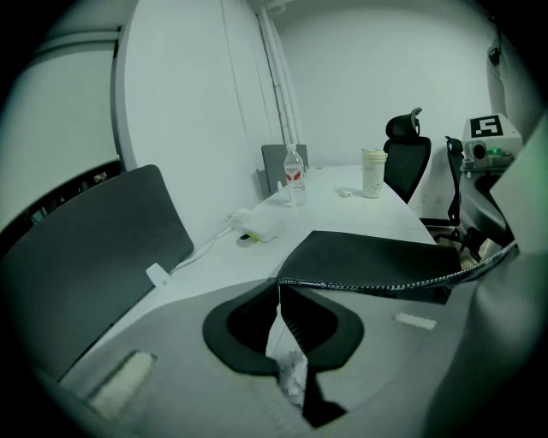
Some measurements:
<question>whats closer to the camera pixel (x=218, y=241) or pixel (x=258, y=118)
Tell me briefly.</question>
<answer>Pixel (x=218, y=241), it seems.</answer>
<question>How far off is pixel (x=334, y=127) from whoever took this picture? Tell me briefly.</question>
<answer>41.1 inches from the camera.</answer>
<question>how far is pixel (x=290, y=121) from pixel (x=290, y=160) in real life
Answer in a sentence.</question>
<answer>I'd say 31.6 inches.</answer>
